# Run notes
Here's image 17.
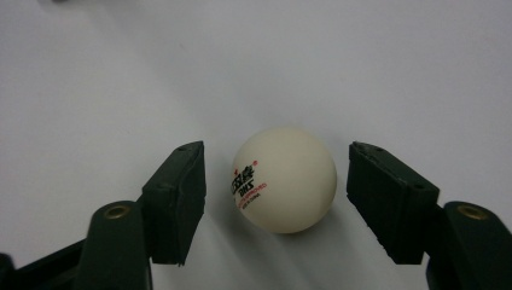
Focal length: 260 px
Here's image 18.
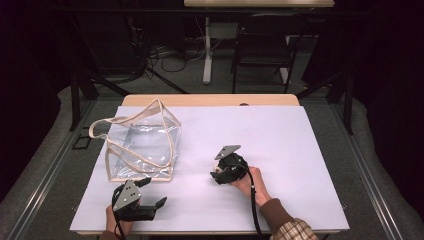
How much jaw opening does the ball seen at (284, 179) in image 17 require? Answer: 3.5 centimetres
